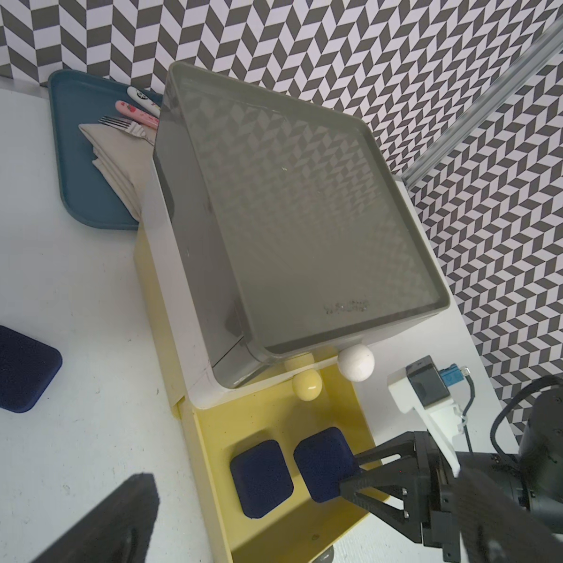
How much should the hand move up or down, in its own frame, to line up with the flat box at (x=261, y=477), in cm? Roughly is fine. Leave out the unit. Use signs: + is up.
-22
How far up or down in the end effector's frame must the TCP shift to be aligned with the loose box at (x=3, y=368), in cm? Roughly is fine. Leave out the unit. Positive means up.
-8
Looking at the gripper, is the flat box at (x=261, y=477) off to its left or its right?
left
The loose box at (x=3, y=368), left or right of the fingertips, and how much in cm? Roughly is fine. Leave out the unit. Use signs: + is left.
24
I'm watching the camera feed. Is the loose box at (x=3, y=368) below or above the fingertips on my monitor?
above
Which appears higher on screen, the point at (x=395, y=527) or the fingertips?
the fingertips
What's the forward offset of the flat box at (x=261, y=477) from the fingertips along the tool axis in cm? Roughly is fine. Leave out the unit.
16
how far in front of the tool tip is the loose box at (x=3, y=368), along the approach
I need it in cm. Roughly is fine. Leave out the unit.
15
